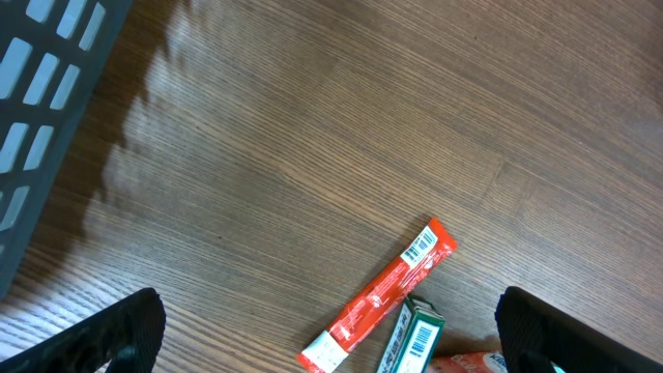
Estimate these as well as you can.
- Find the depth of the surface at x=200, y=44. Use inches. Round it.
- 9 inches.
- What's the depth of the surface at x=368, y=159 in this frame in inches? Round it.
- 10 inches.
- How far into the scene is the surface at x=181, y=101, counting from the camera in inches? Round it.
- 10 inches.
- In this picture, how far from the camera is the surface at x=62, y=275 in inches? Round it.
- 9 inches.
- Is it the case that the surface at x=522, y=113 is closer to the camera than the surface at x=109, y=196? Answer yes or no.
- No.
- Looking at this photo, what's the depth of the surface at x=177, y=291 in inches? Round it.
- 10 inches.
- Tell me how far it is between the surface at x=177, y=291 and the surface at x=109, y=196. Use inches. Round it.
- 3 inches.
